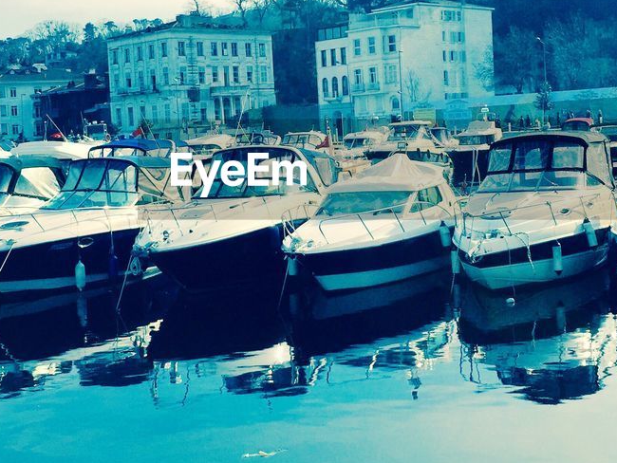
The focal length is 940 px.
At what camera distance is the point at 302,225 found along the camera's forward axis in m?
19.8

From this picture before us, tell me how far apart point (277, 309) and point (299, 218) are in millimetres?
3015

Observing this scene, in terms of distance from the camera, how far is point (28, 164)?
25077 millimetres

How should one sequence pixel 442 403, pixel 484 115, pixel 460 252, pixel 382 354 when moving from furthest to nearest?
1. pixel 484 115
2. pixel 460 252
3. pixel 382 354
4. pixel 442 403

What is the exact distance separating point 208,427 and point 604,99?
61.5 metres

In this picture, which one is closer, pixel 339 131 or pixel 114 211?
pixel 114 211

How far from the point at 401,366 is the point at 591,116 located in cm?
4999

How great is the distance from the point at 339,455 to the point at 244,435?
1373 millimetres

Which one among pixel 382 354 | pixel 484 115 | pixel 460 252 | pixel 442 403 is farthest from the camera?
pixel 484 115

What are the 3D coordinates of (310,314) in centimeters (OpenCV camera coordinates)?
(5, 156, 1794)

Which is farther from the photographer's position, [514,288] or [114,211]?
[114,211]

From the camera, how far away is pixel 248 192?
2160cm

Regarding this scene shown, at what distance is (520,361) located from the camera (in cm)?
1441

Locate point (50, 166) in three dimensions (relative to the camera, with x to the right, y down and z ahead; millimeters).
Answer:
(-7209, -1826, 26324)

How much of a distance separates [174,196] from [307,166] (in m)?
3.52

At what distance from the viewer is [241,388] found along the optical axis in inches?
536

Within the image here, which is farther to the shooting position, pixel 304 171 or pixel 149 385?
pixel 304 171

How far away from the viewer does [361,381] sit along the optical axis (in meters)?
13.8

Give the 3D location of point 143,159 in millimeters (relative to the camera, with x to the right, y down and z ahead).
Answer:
(-4201, -1833, 23969)

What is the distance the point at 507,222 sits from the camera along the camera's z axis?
18.4 metres

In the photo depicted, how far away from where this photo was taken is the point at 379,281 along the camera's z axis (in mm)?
18952

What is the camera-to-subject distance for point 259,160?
22406 mm

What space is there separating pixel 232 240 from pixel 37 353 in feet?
15.1
